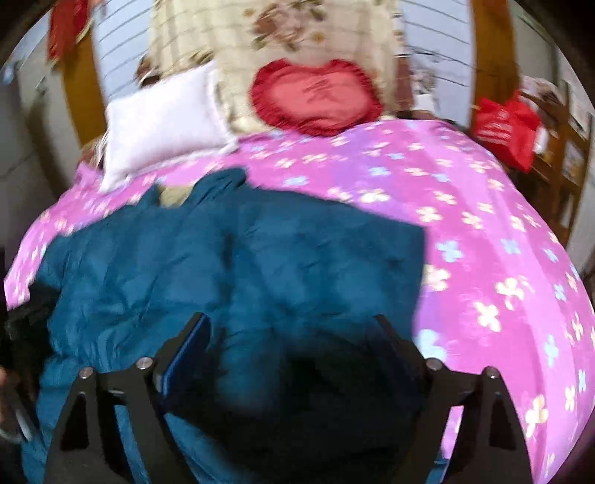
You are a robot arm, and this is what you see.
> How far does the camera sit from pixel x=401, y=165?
The camera is 15.1 inches from pixel x=401, y=165.
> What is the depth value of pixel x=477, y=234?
9.2 inches, roughly.
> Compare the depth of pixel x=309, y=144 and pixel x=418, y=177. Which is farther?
Pixel x=309, y=144 is further.
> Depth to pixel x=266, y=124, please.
The depth is 26.8 inches.
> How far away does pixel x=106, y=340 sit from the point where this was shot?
It's roughly 4.4 inches from the lens.
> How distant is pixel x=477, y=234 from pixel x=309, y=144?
Looks like 17.6 inches.
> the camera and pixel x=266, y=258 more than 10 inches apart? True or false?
False
